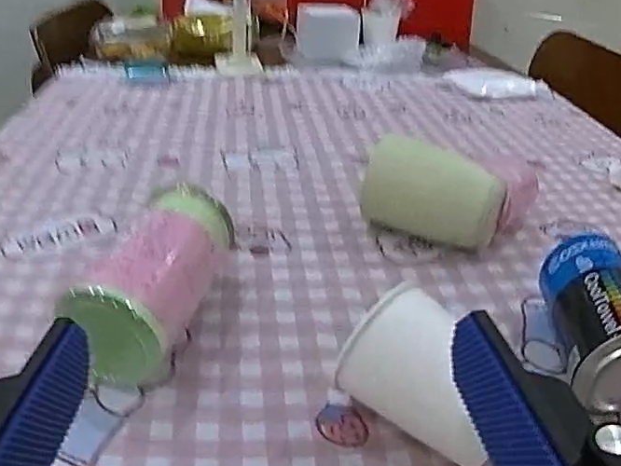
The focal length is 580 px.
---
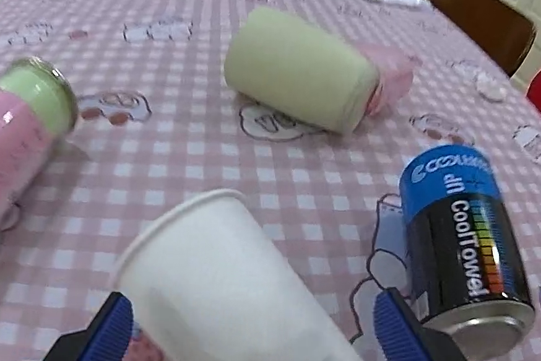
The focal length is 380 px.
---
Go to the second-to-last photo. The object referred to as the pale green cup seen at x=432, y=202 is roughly 108 mm long.
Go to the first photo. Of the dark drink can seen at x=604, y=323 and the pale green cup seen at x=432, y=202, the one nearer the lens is the dark drink can.
